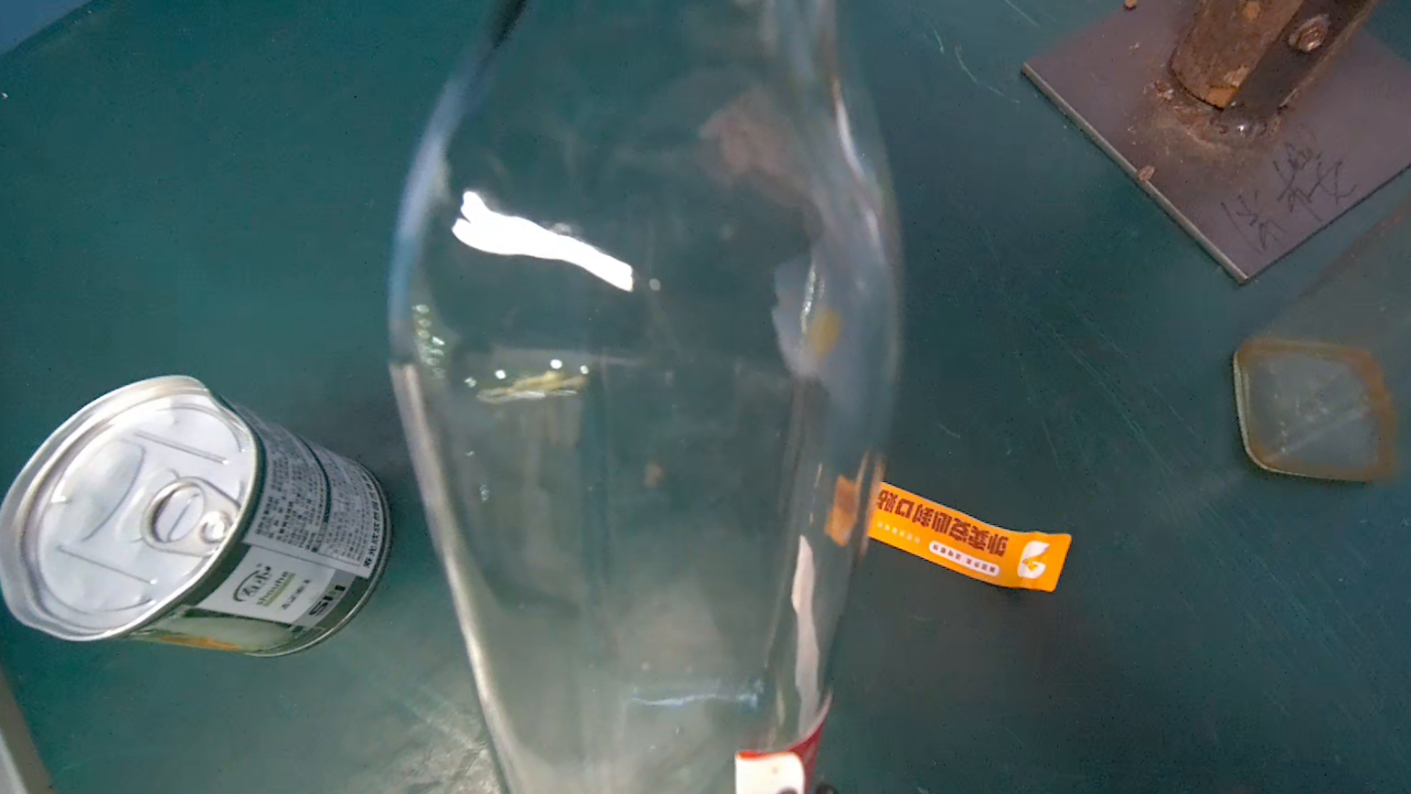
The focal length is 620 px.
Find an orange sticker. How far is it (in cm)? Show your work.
Location: (990, 553)
Endpoints: (873, 515), (1060, 567)
Size in pixels = sqrt((1060 - 873)^2 + (567 - 515)^2) = 194 px
Physical size: about 6.9 cm
Distance from the camera = focal length * physical size / size in pixels = 620 * 6.9 / 194 = 22.1 cm
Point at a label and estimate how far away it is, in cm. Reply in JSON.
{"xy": [320, 504], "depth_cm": 21.6}
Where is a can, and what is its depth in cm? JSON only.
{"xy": [186, 527], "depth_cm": 19.1}
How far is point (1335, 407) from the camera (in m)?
0.21
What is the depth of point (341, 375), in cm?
27.5
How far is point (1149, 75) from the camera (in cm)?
30.6
